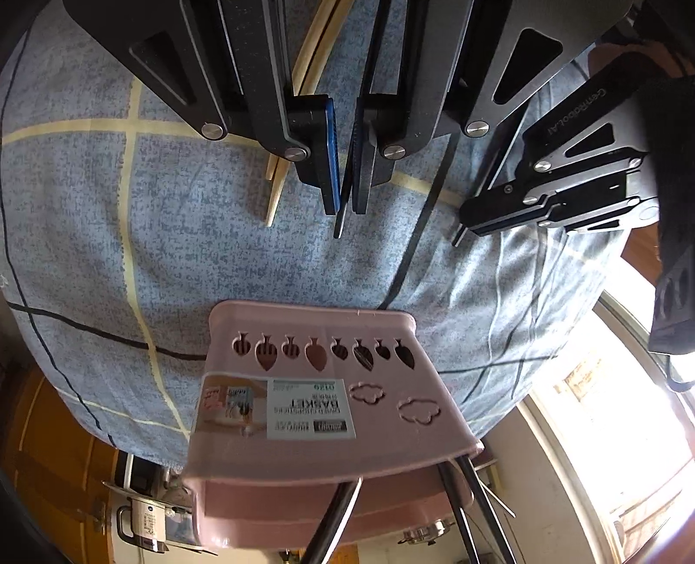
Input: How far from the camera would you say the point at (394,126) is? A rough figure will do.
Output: 67 mm.
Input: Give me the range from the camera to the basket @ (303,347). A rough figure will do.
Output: 145 mm.
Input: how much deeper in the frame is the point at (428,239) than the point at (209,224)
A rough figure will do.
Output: 33 mm.
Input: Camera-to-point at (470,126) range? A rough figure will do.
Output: 60 mm.
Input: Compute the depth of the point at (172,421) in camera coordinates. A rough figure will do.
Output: 213 mm.
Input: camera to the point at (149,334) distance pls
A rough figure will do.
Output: 150 mm.
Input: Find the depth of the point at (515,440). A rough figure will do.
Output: 971 mm.
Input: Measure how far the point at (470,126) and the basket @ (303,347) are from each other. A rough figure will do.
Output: 132 mm.
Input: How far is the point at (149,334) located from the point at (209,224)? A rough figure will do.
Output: 103 mm.
